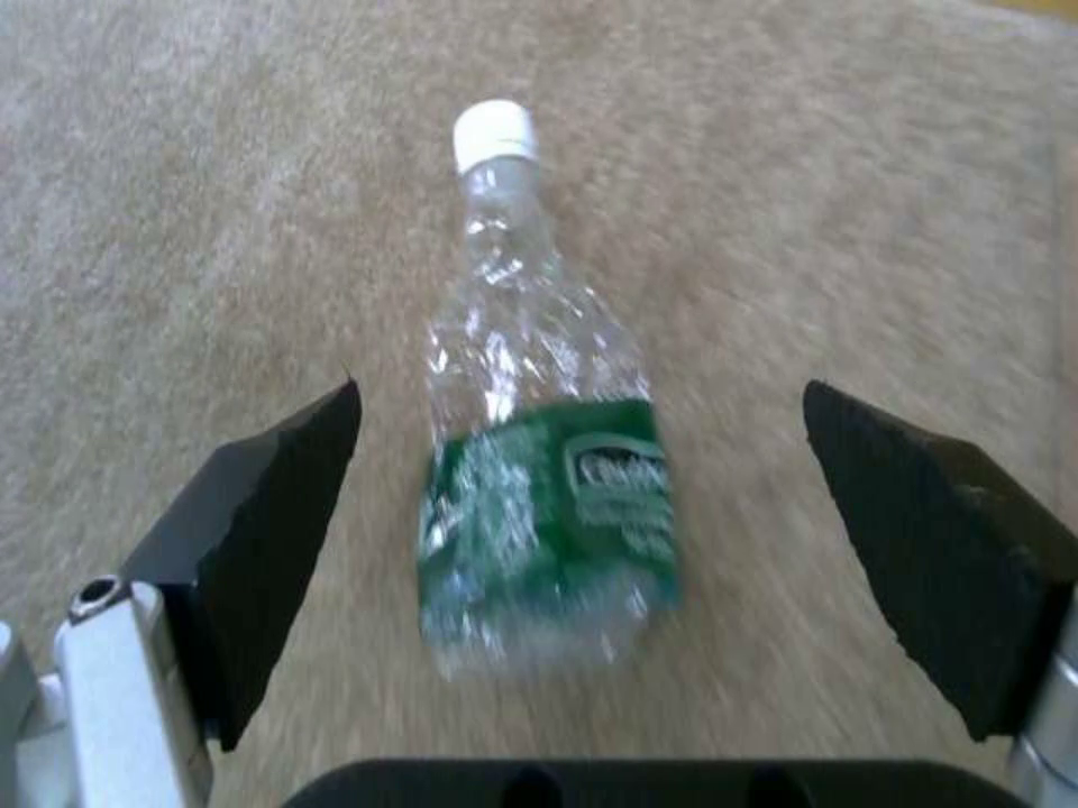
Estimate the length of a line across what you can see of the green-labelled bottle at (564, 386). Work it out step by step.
Actual size ≈ 9.1 cm
Edge pixels: (428, 390), (649, 385)
Size in the image = √((649 − 428)² + (390 − 385)²) = 221 px
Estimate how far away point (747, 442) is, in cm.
20.8
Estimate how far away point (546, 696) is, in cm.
18.9
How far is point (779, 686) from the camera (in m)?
0.178
